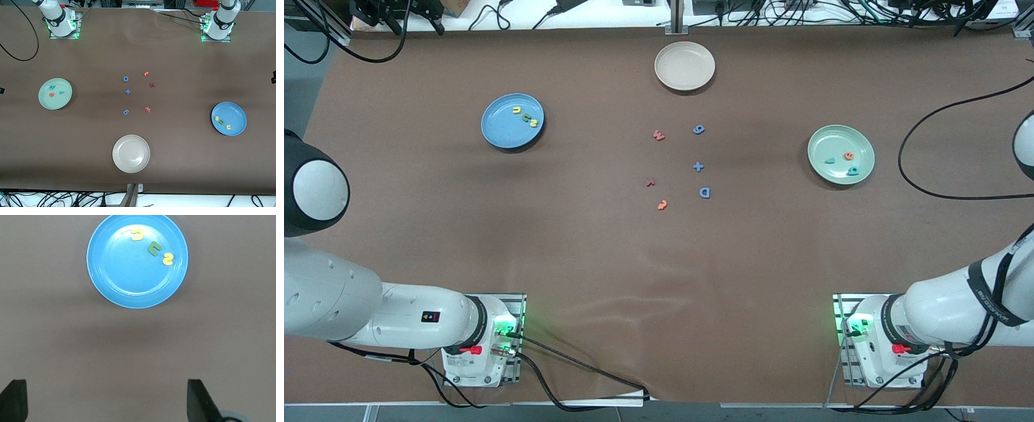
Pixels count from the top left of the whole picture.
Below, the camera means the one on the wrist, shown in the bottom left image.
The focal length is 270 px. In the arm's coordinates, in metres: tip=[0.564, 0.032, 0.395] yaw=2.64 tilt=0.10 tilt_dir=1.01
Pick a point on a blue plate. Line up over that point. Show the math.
Blue plate: at (121, 274)
Spot straight below the gripper: (121, 276)
Offset right in the image ≈ 0.001 m
Offset up in the image ≈ 0.004 m
Image right, in the arm's axes = (cos(yaw), sin(yaw)) = (cos(2.64), sin(2.64)) = (-0.877, 0.481)
Image up, in the arm's axes = (-sin(yaw), cos(yaw)) = (-0.481, -0.877)
Move = offset right * image right + offset up * image up = 0.001 * (-0.877, 0.481) + 0.004 * (-0.481, -0.877) = (-0.003, -0.003) m
Target = tip + move = (0.564, 0.032) + (-0.003, -0.003) = (0.561, 0.029) m
Distance to move = sqrt((-0.003)^2 + (-0.003)^2) = 0.004 m
Lined up before the move (within 0.02 m)? 0.004 < 0.02, so yes
